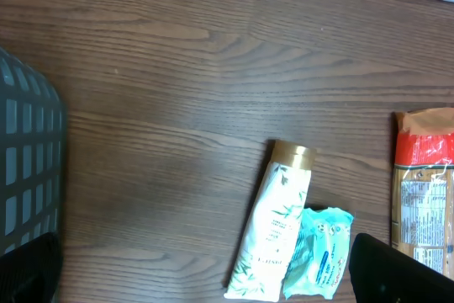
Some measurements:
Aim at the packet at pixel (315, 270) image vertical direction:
down
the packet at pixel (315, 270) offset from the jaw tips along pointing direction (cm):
16.2
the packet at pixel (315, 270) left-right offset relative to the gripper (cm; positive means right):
+13.8
